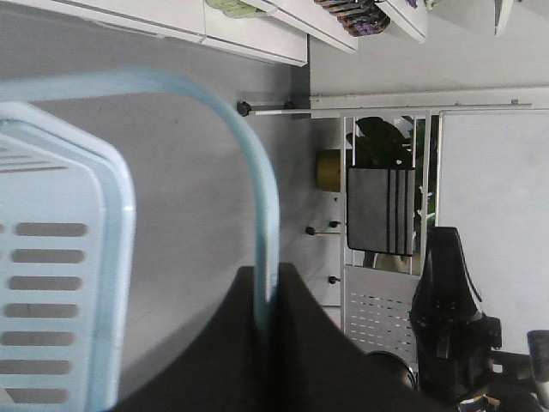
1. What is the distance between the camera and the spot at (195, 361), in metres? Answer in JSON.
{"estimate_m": 0.07}
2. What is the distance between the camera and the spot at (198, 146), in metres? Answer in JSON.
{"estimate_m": 1.56}
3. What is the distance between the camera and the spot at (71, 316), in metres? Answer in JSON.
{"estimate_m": 0.28}
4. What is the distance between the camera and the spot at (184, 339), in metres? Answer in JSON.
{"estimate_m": 1.53}
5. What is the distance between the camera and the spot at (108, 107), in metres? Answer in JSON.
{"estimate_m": 1.19}
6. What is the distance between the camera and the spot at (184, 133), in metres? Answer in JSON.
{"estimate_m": 1.49}
